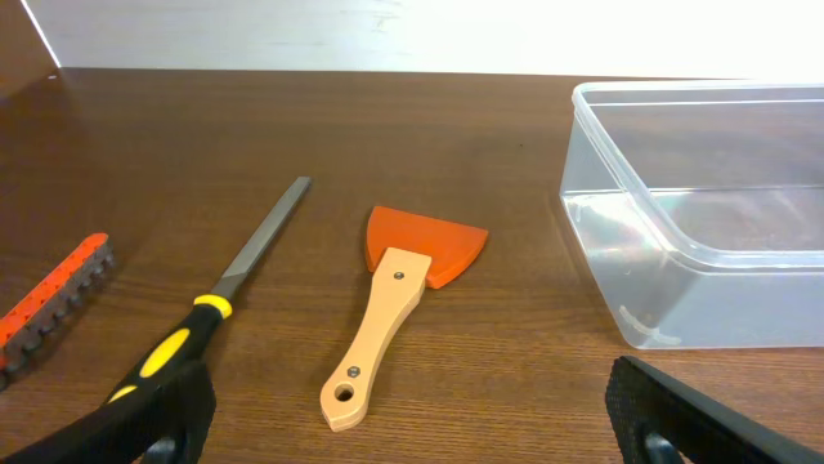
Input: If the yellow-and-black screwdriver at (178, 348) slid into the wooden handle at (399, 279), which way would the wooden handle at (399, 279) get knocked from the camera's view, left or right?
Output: right
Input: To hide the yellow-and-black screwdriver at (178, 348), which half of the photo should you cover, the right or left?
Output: left
